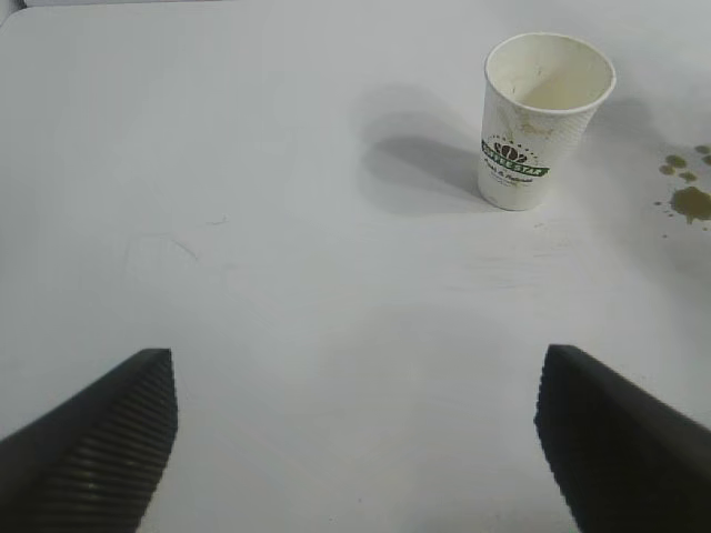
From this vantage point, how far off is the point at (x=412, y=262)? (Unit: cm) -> It's roughly 43.7 centimeters from the lens.
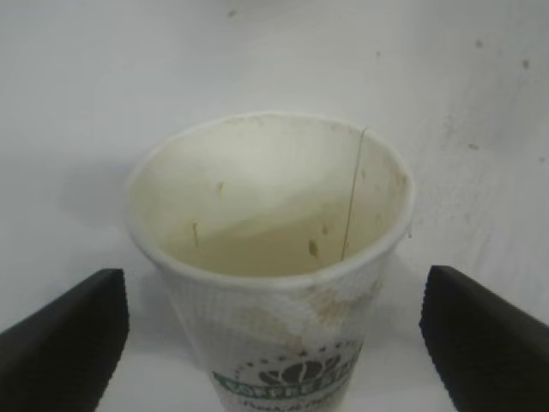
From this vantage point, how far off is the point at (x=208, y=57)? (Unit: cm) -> It's roughly 17.9 centimeters from the lens.
